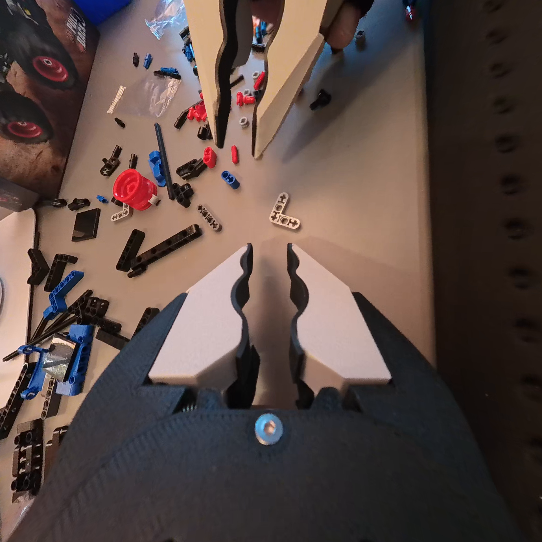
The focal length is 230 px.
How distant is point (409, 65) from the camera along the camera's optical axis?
6.13 inches

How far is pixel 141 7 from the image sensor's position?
29.7cm

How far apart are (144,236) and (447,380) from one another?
0.23 meters

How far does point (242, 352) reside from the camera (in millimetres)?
71

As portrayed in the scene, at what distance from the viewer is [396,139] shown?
14.8 cm

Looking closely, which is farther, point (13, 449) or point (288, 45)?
point (13, 449)

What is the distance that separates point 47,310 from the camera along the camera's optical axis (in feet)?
0.71

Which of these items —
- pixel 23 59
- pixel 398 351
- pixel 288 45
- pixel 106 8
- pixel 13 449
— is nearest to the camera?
pixel 398 351

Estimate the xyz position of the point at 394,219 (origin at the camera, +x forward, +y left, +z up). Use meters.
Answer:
(0.138, -0.075, 0.031)

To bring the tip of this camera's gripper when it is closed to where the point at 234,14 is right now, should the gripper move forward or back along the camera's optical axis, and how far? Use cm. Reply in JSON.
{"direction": "back", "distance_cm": 3.7}

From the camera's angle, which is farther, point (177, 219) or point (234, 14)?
point (177, 219)

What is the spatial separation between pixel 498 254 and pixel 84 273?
12.17 inches

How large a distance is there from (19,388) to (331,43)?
35.9 centimetres

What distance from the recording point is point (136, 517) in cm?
3.8

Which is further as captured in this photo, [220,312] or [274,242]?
[274,242]

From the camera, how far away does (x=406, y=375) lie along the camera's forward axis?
64 mm

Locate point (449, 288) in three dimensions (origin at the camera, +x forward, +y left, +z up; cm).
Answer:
(11.1, -8.7, -0.9)

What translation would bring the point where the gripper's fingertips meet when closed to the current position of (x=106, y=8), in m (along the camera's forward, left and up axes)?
(0.159, 0.225, 0.344)

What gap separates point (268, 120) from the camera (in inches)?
5.06

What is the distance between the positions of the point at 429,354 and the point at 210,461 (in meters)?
0.12

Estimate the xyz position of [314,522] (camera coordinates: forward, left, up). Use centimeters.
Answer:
(3.8, -0.7, -4.2)

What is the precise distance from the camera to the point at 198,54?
0.12 m

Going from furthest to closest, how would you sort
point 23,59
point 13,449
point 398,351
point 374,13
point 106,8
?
point 106,8 > point 23,59 > point 13,449 > point 374,13 > point 398,351

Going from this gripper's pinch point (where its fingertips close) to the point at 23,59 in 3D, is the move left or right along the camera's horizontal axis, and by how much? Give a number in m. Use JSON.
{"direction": "left", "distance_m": 0.259}

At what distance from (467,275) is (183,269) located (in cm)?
18.0

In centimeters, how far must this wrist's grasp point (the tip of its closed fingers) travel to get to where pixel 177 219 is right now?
9.7

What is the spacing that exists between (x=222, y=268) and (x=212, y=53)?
10.9 cm
